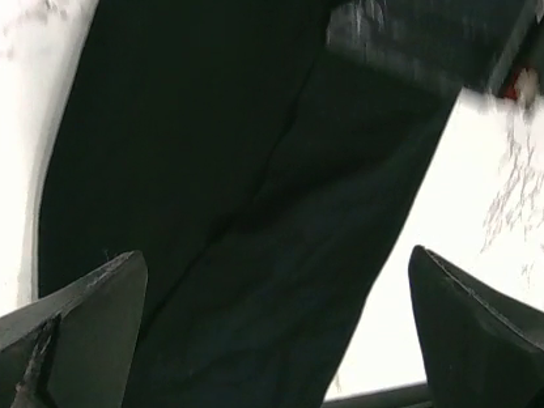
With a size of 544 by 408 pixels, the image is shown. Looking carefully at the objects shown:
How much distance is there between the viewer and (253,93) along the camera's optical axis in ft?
0.969

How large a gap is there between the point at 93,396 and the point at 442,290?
0.262 ft

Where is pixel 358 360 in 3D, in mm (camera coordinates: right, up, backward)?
(65, -116, -382)

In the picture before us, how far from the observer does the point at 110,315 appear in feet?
0.388

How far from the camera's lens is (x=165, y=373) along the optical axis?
0.309 metres

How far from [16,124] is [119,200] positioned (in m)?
0.062

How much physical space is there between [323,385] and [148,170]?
0.659 feet

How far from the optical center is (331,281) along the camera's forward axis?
0.349m

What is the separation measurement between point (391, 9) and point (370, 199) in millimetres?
151

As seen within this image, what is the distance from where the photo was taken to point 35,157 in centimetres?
25.5

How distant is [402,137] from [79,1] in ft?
0.711

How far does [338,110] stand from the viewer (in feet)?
1.061

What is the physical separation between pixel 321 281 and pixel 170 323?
0.338 feet

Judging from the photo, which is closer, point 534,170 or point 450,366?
point 450,366

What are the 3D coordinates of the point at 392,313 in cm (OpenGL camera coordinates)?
(9.2, -8.2, -38.7)

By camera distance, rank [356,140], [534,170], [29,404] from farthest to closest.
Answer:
[534,170] → [356,140] → [29,404]

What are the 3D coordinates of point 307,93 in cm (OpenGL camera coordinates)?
(2.2, 6.7, -31.1)

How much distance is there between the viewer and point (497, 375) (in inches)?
3.43

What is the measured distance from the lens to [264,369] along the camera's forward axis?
0.341 metres

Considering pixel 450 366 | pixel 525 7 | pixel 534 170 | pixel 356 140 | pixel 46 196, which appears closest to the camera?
pixel 450 366

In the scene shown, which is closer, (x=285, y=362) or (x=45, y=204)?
(x=45, y=204)

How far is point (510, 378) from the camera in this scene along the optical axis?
3.22 inches

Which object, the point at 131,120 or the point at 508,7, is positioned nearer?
the point at 508,7
